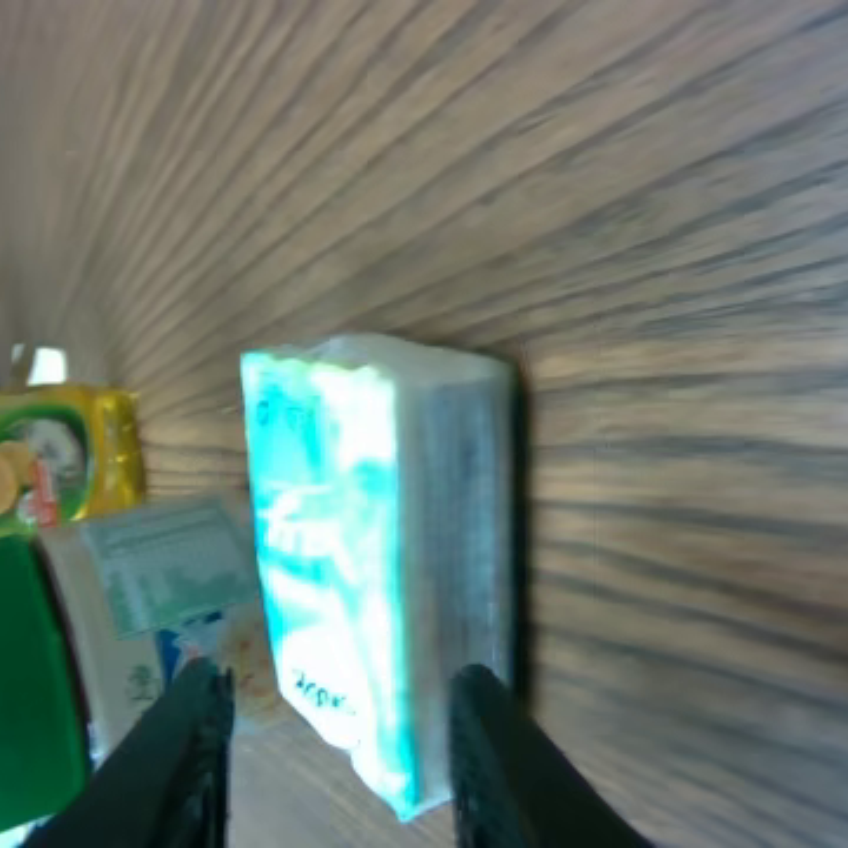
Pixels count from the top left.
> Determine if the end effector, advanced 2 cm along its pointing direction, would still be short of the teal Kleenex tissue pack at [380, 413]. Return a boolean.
True
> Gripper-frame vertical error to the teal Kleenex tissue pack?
Moving 2.5 cm up aligns it.
